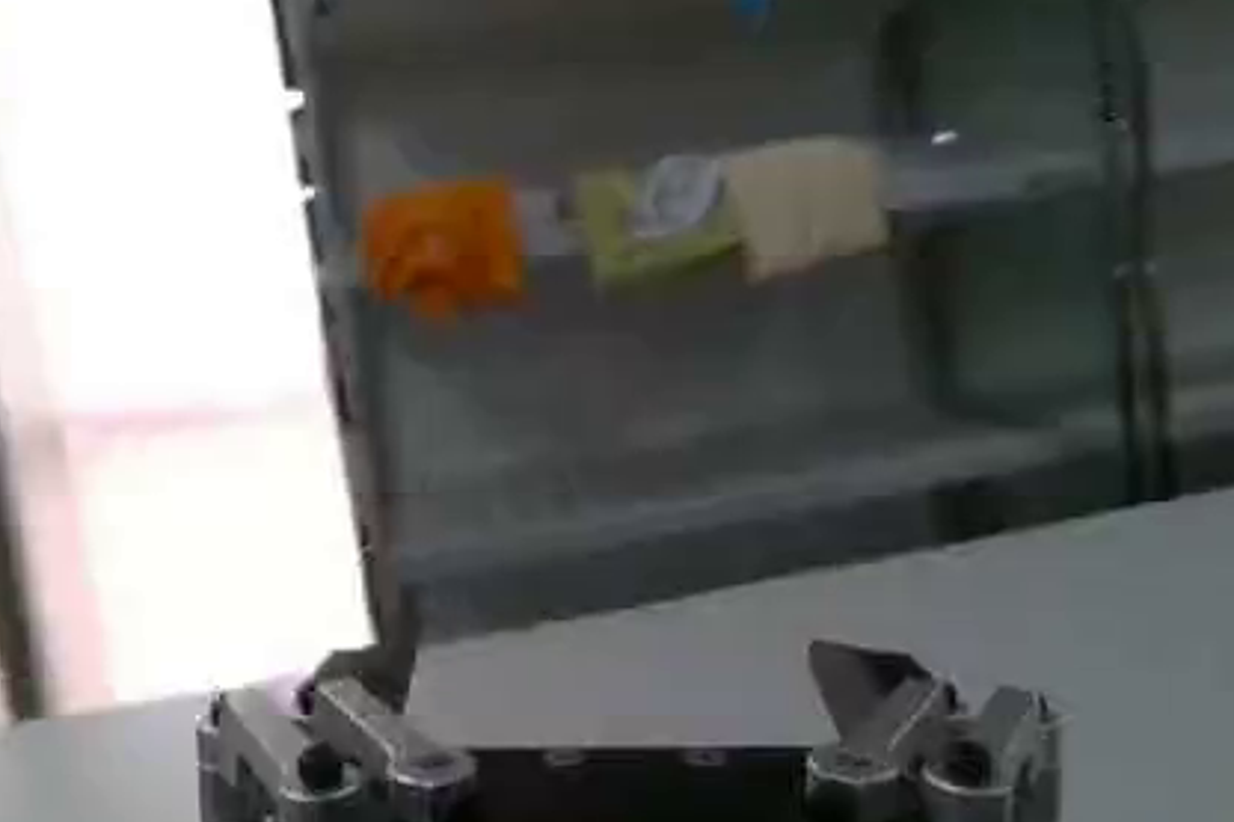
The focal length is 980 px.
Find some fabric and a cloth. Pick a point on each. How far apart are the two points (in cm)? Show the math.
Fabric: at (443, 256), depth ~ 113.4 cm
Cloth: at (805, 185), depth ~ 121.3 cm
Gap across the image ~ 45.1 cm
Depth gap = 121.3 - 113.4 = 7.9 cm
Straight-line distance = sqrt(gap across the image**2 + depth gap**2) = sqrt(45.1**2 + 7.9**2) = 45.8 cm
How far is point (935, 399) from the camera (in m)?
1.62
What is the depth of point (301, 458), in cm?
173.2
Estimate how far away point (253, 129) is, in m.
1.66
